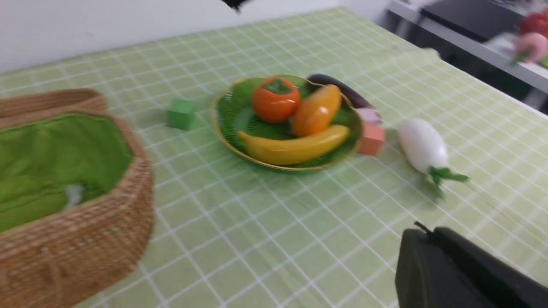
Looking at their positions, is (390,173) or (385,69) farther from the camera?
(385,69)

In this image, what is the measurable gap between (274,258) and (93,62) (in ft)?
1.624

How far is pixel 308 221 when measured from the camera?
0.488m

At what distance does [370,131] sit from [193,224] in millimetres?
297

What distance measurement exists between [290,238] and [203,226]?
10.5cm

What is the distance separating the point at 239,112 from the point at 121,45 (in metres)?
0.291

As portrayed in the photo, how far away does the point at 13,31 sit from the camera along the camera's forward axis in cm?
59.8

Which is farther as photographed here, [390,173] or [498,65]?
[498,65]

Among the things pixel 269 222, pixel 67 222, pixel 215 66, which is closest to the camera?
pixel 67 222

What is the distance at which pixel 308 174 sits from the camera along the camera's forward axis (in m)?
0.553

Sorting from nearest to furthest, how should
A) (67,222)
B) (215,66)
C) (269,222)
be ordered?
(67,222) → (269,222) → (215,66)

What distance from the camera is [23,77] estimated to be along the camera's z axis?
0.629m

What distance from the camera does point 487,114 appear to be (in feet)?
2.445

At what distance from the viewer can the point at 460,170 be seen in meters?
0.607

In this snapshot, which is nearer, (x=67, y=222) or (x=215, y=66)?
(x=67, y=222)

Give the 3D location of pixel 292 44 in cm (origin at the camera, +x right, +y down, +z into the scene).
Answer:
(3.5, -25.3, 85.6)

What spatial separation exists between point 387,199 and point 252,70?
37.0 cm

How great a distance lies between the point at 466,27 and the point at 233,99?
0.776m

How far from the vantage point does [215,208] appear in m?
0.486

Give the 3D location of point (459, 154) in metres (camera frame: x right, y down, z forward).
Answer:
(0.299, -0.007, 0.638)

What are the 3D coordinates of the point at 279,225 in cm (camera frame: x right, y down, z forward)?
(0.4, 8.3, 47.8)

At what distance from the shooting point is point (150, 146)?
552 millimetres

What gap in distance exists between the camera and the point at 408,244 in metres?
0.108
